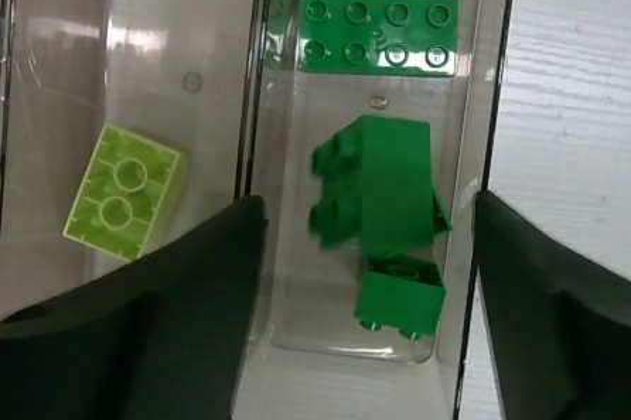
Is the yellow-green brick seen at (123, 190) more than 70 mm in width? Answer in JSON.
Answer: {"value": false}
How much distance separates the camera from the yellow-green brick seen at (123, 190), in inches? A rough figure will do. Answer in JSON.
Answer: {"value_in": 8}
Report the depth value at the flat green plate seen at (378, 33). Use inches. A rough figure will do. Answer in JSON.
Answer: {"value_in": 9}
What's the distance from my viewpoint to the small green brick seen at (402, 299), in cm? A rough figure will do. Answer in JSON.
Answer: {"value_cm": 21}
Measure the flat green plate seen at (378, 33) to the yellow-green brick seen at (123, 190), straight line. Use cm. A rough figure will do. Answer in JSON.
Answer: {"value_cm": 12}
